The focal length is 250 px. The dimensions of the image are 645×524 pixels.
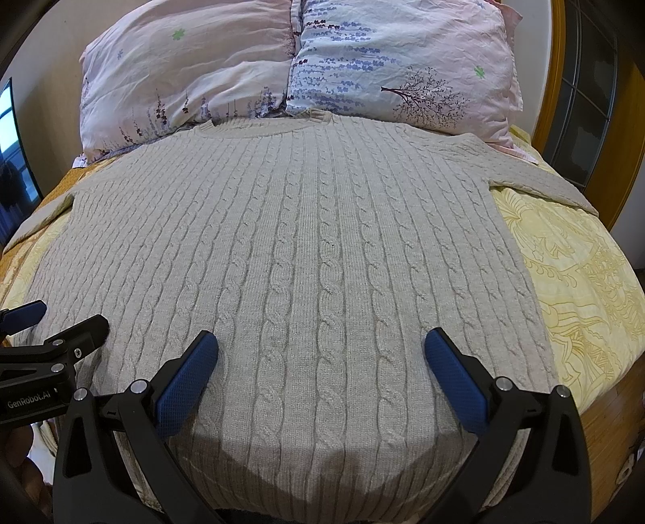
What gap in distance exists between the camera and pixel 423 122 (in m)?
0.338

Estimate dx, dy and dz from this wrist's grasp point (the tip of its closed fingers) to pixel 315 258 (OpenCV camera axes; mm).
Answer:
(-5, -39, 19)

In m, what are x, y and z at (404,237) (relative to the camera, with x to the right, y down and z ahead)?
(0.056, -0.017, 0.162)

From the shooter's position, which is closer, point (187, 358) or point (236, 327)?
point (187, 358)

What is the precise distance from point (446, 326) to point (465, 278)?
4.0 cm

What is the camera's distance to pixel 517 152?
326 mm

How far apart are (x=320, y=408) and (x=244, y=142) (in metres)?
0.311

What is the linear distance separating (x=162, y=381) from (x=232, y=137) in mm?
337

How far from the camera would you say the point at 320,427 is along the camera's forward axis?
86 millimetres

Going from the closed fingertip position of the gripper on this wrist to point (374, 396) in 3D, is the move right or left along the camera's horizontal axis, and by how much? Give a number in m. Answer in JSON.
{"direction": "right", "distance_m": 0.022}

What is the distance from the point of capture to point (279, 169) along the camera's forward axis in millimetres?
229

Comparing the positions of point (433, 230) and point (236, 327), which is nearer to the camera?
point (236, 327)

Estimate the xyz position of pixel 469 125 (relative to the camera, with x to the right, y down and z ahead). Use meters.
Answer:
(0.246, -0.229, 0.313)

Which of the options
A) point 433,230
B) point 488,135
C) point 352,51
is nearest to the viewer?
point 433,230

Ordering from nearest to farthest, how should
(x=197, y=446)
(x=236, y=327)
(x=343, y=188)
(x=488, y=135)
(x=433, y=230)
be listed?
(x=197, y=446)
(x=236, y=327)
(x=433, y=230)
(x=343, y=188)
(x=488, y=135)

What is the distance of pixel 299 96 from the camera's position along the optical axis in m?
0.336

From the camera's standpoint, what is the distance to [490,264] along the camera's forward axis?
0.146 metres

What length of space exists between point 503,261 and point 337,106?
329 millimetres

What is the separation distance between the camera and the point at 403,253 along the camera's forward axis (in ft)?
0.500

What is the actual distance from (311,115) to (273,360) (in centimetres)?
36.2

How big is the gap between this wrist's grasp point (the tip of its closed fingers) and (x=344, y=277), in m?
0.032

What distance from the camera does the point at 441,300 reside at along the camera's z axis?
0.128 meters

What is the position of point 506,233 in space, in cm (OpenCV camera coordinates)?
(15.6, -2.5, 16.6)

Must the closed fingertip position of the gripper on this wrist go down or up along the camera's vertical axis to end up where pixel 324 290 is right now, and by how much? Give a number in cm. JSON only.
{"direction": "up", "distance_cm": 2.2}

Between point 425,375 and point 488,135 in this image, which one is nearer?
point 425,375

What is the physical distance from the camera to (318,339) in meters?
0.114

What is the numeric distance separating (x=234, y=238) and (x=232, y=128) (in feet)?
0.910
